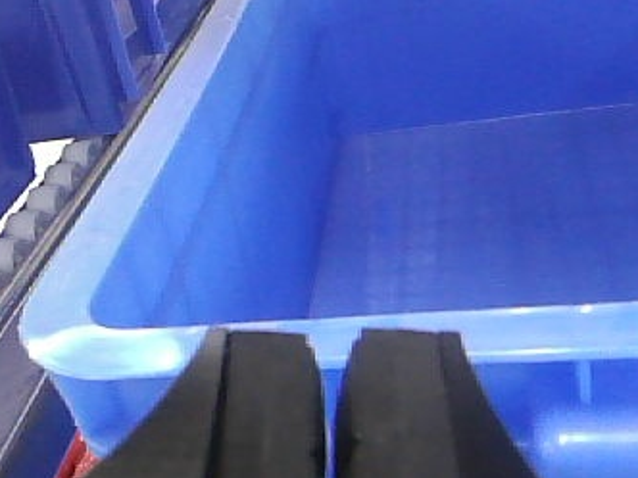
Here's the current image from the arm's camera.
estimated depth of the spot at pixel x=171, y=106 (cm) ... 31.8
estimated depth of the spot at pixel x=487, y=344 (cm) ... 18.3
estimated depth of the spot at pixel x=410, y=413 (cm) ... 10.1
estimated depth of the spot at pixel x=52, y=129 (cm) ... 70.6
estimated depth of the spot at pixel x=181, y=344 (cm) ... 20.2
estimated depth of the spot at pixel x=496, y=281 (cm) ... 47.2
